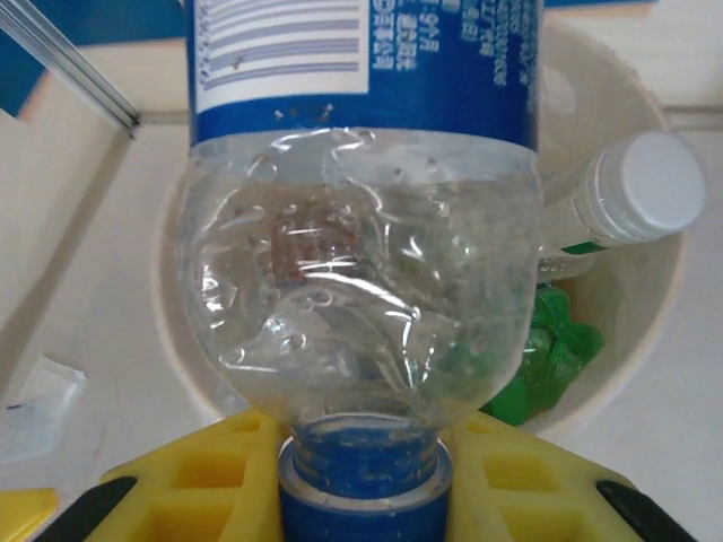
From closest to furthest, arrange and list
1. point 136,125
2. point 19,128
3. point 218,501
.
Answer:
point 218,501 < point 19,128 < point 136,125

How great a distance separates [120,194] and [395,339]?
0.778 meters

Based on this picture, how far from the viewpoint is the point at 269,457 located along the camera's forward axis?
0.069 metres

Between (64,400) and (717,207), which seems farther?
(64,400)

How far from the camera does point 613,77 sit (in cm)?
21.1

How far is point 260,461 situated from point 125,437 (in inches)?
22.56

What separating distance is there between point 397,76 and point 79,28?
0.799m

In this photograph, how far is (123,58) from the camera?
2.262 feet

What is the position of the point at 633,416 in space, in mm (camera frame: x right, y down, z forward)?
(251, 133, 403)

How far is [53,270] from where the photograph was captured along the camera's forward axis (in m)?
0.715

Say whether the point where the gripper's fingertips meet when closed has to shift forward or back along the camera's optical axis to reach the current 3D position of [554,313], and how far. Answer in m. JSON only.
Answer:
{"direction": "forward", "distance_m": 0.129}

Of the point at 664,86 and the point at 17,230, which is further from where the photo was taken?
the point at 17,230

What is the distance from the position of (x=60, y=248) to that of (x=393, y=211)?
2.728ft

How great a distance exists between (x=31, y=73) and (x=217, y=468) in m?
0.836

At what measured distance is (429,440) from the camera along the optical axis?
69 mm

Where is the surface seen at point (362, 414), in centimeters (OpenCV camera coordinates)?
(0.0, 2.2, 6.6)

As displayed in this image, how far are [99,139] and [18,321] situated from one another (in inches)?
13.34

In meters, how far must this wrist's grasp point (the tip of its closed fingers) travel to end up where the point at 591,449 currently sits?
0.394

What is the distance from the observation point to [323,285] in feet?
0.236

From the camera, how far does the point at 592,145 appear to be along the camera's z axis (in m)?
0.250

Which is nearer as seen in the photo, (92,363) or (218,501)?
(218,501)

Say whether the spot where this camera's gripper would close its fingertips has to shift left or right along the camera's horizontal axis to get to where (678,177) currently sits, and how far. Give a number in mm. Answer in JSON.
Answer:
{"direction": "right", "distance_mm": 122}

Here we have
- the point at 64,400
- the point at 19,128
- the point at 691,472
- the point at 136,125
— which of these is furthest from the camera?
the point at 136,125

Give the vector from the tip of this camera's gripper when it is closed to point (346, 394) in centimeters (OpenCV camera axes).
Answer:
(-0.3, -1.5, -2.7)

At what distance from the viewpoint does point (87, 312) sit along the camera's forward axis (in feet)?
2.105

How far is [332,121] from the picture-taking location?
6.7 centimetres

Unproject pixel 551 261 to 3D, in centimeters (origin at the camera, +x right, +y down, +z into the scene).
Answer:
(9.6, -0.5, 22.0)
